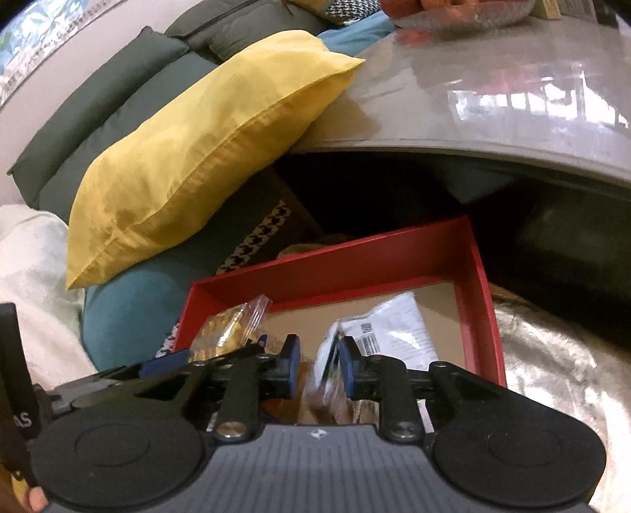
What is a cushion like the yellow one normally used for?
Leaning or resting on
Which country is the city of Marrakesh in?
Marrakesh is in Morocco.
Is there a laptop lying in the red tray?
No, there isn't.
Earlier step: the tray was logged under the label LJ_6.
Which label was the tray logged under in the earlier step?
LJ_6
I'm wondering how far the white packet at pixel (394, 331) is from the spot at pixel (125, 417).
8.3 inches.
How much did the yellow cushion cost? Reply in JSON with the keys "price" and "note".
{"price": null, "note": "The photo can't show what the cushion cost."}
